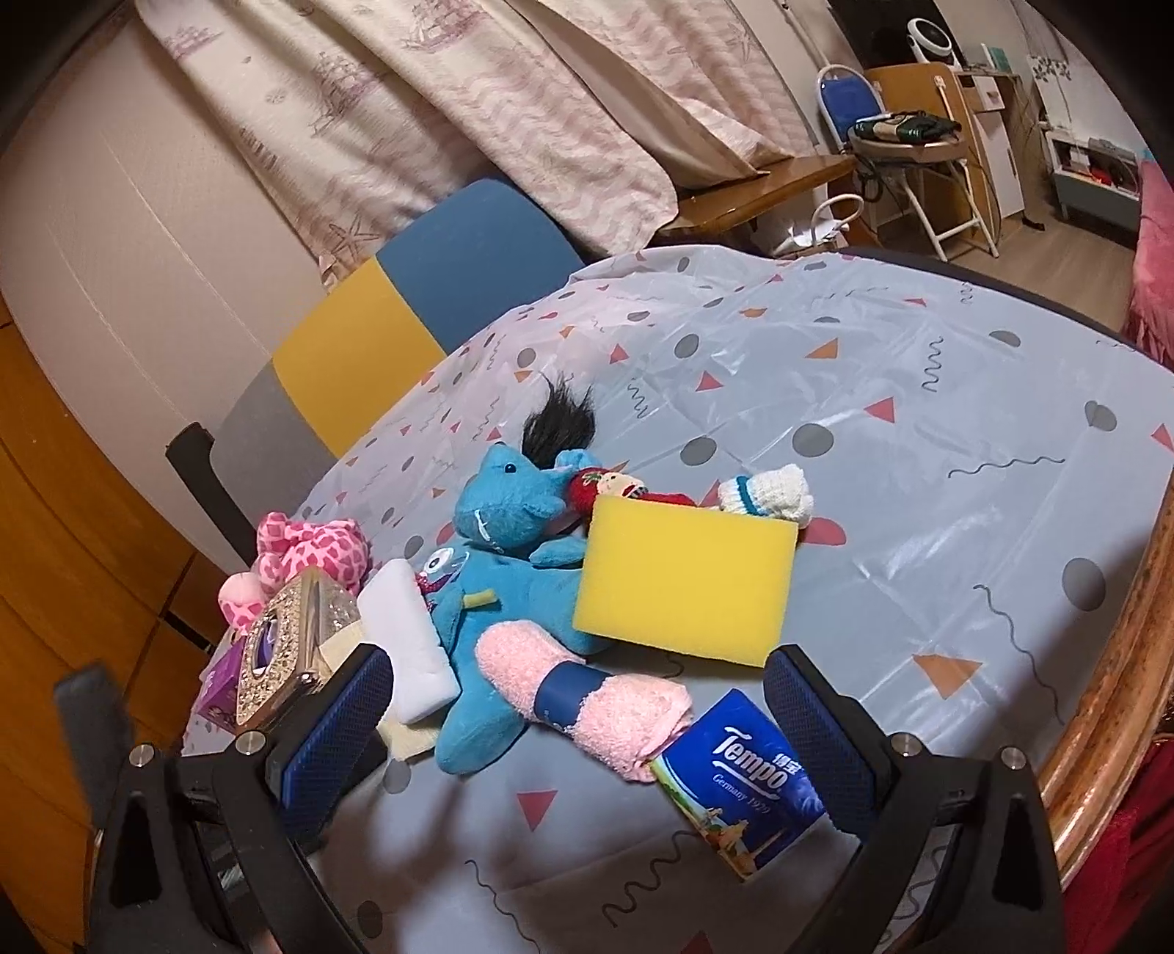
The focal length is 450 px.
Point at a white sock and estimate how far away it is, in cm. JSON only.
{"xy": [767, 496], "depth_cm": 21.6}
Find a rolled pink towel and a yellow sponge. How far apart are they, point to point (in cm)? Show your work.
Rolled pink towel: pixel (588, 698), depth ≈ 20.3 cm
Yellow sponge: pixel (683, 580), depth ≈ 19.9 cm
Offset in the image plane ≈ 7.2 cm
Depth offset = 20.3 − 19.9 = 0.4 cm
Distance = √(offset in the image plane² + depth offset²) = √(7.2² + 0.4²) = 7.2 cm
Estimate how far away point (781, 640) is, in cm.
20.4
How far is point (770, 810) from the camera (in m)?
0.129
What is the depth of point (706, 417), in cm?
35.8
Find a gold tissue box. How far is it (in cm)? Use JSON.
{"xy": [294, 646], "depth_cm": 27.4}
